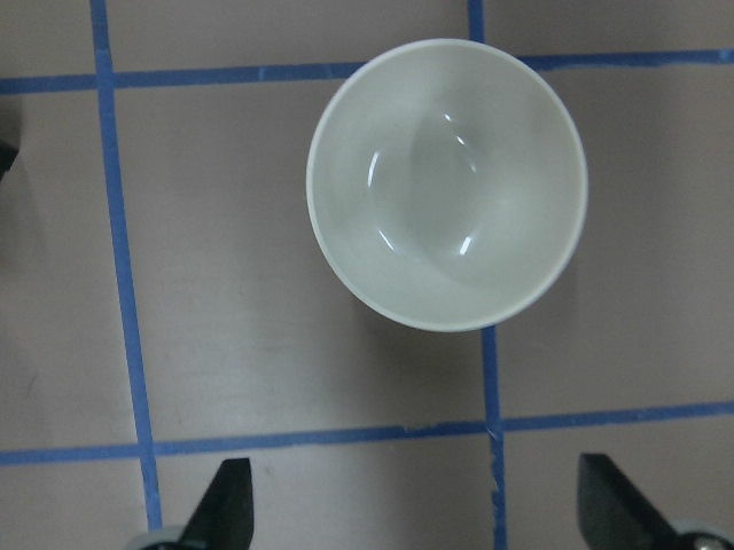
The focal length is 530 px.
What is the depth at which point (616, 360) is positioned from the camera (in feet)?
1.15

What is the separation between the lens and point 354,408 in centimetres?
34.7

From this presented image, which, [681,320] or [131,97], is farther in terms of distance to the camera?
[681,320]

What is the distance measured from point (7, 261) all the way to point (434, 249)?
26.5cm

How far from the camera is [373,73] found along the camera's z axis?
0.31 meters

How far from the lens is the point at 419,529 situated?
1.174 feet

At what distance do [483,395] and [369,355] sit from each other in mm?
80

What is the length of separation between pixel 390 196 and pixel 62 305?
0.22 metres

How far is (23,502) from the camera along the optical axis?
344 millimetres

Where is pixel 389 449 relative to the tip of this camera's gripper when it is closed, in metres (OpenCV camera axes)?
(0.000, 0.058, 0.191)

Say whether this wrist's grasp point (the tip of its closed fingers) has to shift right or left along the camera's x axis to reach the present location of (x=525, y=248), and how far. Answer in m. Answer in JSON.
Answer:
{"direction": "right", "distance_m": 0.083}

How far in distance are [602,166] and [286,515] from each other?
30.6 cm

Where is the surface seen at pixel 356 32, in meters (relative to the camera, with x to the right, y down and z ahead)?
(-0.010, -0.148, 0.324)

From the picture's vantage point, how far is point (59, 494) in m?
0.34

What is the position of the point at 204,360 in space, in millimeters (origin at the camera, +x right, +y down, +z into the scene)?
(-107, 55, 339)

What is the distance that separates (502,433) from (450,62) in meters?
0.24

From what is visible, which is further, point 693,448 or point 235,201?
point 693,448

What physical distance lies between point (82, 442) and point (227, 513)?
10.74 inches

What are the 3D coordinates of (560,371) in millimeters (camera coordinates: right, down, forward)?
(124, 65, 350)

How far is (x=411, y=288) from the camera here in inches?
12.96

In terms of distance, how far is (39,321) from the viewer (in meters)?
0.33

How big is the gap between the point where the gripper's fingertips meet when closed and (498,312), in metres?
0.18

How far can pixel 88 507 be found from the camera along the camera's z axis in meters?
0.35

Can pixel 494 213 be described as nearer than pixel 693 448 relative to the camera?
Yes

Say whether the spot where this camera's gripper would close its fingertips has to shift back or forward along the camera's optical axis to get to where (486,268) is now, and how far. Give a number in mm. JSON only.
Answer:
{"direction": "forward", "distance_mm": 174}
